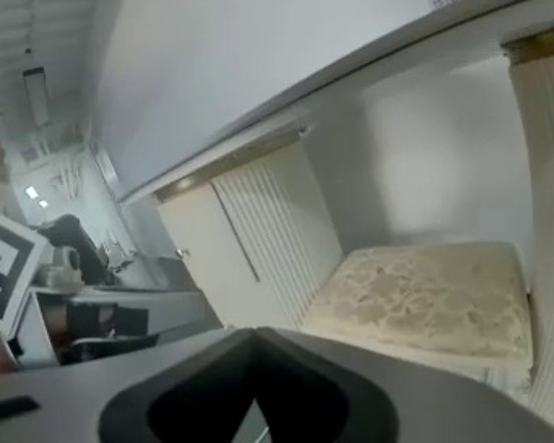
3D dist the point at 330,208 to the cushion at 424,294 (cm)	56.6
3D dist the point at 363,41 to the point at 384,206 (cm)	50.1
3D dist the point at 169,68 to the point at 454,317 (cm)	153.2
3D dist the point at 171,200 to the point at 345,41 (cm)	64.4
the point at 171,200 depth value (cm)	45.7
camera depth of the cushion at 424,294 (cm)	35.2
